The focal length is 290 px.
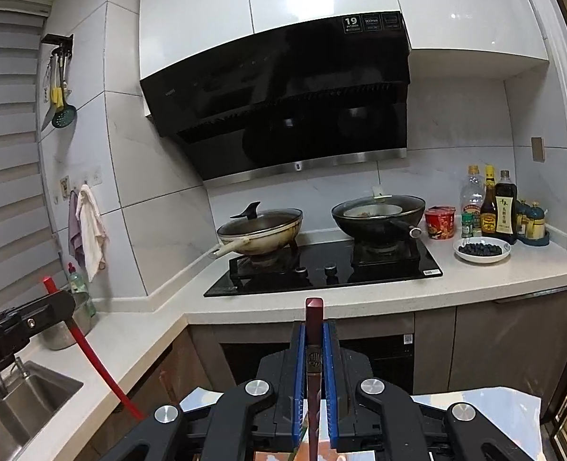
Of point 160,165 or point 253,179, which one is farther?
point 253,179

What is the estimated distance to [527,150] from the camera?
0.863 meters

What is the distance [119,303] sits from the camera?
925 mm

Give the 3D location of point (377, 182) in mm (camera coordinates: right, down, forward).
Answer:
(391, -208, 1182)

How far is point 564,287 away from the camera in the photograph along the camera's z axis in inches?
21.64

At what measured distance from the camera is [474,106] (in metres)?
0.991

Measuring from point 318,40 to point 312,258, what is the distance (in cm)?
75.5

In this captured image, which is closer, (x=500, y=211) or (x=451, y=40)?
(x=451, y=40)

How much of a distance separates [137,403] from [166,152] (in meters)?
0.894

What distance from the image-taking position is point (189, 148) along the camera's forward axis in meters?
1.168

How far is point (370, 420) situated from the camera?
0.061 meters

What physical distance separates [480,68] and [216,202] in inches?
50.56

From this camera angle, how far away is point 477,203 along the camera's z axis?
3.253 ft

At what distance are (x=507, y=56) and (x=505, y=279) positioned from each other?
0.720m

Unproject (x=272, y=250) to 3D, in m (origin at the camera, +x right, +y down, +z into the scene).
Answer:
(-0.040, 0.070, 1.022)

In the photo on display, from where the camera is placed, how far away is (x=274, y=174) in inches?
48.83

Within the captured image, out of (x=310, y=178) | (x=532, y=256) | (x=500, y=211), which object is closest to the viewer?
(x=532, y=256)

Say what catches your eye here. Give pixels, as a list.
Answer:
- dark red chopstick (312,437)
